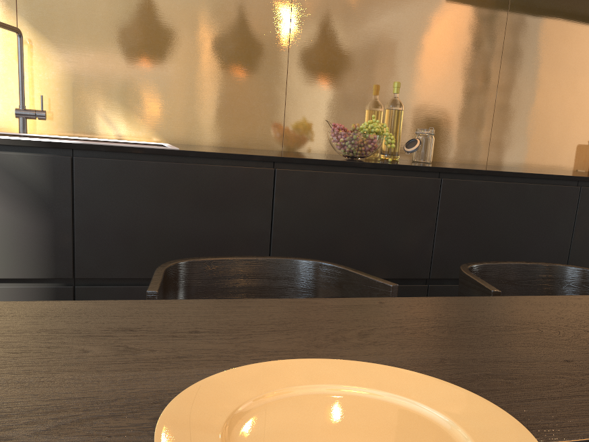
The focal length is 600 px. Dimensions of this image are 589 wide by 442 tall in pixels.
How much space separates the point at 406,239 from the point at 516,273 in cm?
63

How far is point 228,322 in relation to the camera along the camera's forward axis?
89 cm

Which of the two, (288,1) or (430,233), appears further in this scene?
(288,1)

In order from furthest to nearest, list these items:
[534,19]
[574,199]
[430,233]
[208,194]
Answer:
[534,19] > [574,199] > [430,233] > [208,194]

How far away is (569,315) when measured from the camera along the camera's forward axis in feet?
3.47

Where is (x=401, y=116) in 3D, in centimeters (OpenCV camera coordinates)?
(48, -46, 271)

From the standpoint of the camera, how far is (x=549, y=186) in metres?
2.32

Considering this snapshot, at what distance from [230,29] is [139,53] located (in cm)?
39

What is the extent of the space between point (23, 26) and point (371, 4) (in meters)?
1.44

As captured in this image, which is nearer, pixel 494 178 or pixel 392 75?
pixel 494 178

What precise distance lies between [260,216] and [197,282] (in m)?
0.69

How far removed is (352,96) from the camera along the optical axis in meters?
2.78

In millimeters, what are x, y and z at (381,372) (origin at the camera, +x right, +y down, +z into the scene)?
(103, 180, 692)

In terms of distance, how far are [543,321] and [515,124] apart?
2.25 metres

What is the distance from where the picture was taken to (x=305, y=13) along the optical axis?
2669 mm

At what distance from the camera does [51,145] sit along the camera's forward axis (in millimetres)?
1812

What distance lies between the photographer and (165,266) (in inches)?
49.8

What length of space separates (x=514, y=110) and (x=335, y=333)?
250 centimetres

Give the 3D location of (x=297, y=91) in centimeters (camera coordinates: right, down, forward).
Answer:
(1, -57, 271)

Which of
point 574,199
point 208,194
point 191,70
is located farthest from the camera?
point 191,70

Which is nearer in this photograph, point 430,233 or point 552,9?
point 430,233

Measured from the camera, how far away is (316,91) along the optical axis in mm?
2733

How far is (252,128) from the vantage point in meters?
2.68
